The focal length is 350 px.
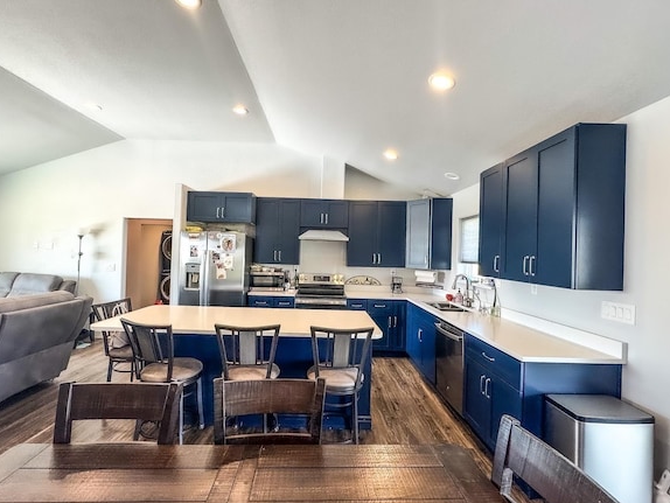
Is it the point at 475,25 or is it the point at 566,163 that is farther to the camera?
the point at 566,163

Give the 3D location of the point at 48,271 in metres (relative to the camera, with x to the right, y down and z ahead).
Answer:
(-4.63, 0.32, 5.56)

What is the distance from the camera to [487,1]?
1644mm

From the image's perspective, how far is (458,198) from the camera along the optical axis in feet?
15.4

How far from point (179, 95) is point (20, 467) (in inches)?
151

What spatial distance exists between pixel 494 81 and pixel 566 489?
213cm

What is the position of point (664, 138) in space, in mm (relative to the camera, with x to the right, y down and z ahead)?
(1727, -594, 1931)

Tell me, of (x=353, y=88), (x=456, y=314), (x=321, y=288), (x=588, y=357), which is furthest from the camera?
(x=321, y=288)

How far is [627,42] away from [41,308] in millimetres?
4482

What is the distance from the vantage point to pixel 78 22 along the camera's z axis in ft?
8.88

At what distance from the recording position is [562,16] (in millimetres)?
1610

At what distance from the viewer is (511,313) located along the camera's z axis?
3306mm

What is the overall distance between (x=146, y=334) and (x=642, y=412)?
2.91m

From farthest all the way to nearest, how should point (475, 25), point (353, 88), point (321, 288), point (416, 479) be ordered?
point (321, 288) → point (353, 88) → point (475, 25) → point (416, 479)

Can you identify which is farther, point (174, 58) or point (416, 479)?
point (174, 58)

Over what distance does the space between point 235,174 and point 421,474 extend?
5.27 m

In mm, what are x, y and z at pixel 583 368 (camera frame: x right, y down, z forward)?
(1469, 694, 2163)

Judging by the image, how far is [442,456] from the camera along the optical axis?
3.82 ft

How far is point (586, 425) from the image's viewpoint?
6.07 feet

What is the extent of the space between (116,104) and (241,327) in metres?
3.65

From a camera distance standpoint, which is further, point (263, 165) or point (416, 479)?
point (263, 165)

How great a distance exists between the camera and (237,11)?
235cm

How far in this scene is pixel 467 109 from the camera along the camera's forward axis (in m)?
2.64
